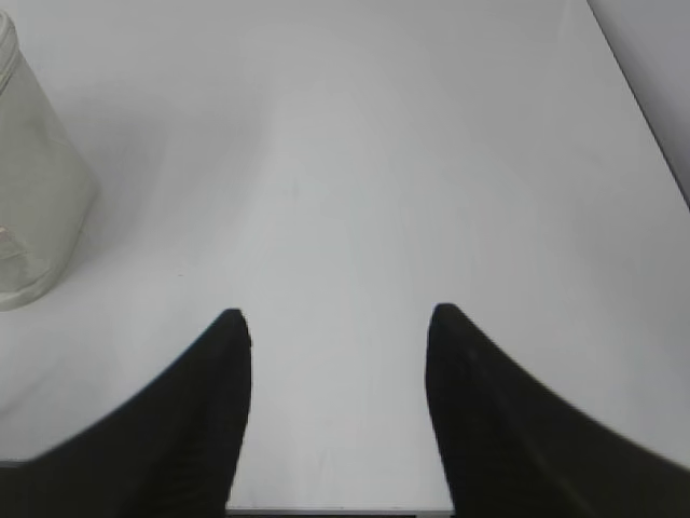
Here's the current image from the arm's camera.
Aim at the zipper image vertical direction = Up
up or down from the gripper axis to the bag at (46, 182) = Down
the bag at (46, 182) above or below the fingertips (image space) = Above
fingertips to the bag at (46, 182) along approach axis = 25cm
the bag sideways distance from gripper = 20cm left
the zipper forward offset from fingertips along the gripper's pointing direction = 25cm
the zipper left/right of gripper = Left
